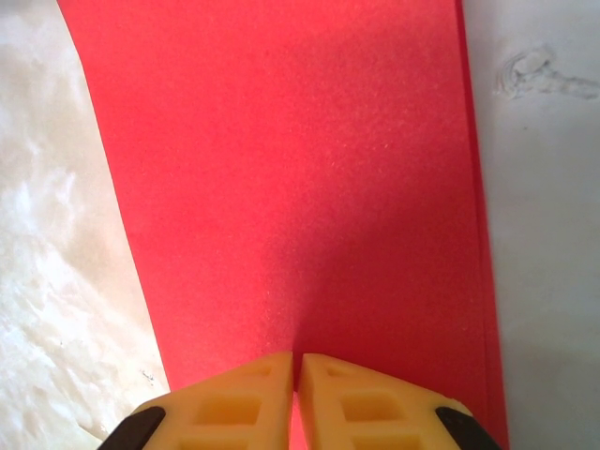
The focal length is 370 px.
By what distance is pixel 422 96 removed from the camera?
6.3 cm

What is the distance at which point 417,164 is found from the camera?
0.217ft

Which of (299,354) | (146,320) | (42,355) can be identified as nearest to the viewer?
(299,354)

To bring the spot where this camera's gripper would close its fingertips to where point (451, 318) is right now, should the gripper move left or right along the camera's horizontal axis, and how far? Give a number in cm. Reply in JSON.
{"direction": "right", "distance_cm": 2.8}

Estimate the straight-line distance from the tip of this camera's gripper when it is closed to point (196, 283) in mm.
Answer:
36

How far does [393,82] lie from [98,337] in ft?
0.43

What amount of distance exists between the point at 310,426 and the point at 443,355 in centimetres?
2.9

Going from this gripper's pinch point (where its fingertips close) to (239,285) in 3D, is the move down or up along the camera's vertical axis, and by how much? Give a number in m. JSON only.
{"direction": "up", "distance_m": 0.021}

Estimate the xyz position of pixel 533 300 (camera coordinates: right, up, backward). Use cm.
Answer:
(4.0, -1.2, -6.3)

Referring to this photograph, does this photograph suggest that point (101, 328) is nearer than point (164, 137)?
No

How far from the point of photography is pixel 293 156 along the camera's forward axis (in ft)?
0.25

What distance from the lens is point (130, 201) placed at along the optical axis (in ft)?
0.35

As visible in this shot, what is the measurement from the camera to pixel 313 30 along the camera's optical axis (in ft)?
0.23

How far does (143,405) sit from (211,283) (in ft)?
0.12

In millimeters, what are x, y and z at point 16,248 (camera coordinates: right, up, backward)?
(-115, -8, -147)

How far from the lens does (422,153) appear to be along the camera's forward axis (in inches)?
2.57

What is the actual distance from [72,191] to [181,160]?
0.05m

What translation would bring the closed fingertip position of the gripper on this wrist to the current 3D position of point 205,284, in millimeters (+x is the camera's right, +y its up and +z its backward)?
(-26, 20, -6)

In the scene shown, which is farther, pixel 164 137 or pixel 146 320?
pixel 146 320

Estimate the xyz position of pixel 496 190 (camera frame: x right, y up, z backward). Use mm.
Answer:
(33, 6, -62)

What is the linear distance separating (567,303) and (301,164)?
5.4 cm

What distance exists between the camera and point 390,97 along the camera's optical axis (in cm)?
6.5

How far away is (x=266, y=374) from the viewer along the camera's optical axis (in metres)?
0.08

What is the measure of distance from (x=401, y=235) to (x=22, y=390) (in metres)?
0.20

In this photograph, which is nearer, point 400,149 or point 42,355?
point 400,149

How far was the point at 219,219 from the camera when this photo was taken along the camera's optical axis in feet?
0.30

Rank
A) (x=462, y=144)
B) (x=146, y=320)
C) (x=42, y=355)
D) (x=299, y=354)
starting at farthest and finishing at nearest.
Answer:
(x=42, y=355) > (x=146, y=320) > (x=299, y=354) > (x=462, y=144)
